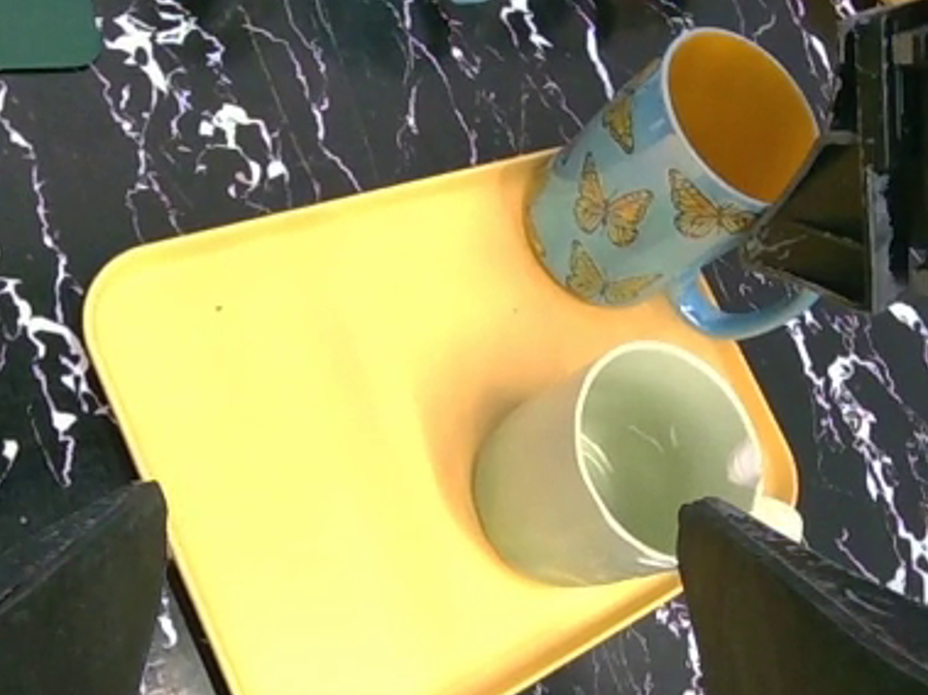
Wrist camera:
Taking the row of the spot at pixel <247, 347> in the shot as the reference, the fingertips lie below it.
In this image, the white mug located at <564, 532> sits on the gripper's right.
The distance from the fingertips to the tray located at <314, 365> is 25.8 centimetres.
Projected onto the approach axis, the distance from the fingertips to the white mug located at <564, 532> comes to 10.7 centimetres.
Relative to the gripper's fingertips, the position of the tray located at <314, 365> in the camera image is higher.
